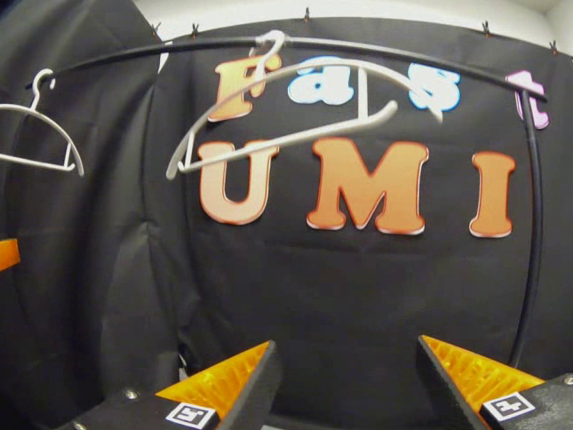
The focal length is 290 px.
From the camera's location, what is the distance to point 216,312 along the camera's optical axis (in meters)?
1.06

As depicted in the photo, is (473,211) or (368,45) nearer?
(368,45)

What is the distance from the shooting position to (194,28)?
121.9cm

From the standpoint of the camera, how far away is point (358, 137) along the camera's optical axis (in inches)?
36.85

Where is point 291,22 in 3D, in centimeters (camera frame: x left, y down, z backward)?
(2.6, -106.5, -109.9)

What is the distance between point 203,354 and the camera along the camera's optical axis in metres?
1.09

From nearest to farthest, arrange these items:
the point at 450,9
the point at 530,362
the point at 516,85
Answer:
the point at 516,85, the point at 530,362, the point at 450,9

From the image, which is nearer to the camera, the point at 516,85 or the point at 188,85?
the point at 516,85

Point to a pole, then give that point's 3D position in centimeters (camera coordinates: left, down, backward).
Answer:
(534, 240), at (-37.2, 4.7, -31.0)

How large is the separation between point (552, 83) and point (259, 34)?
143.7cm

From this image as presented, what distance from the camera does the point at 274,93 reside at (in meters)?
1.05

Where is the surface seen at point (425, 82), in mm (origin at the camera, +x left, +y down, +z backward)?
(-515, -590, -891)

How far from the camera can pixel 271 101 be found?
1.04m

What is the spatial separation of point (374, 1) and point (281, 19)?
0.51 meters

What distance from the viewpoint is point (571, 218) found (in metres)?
0.68

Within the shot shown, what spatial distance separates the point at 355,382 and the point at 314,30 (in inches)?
66.51

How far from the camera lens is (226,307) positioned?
3.441 ft

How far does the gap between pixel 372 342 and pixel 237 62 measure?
4.496ft
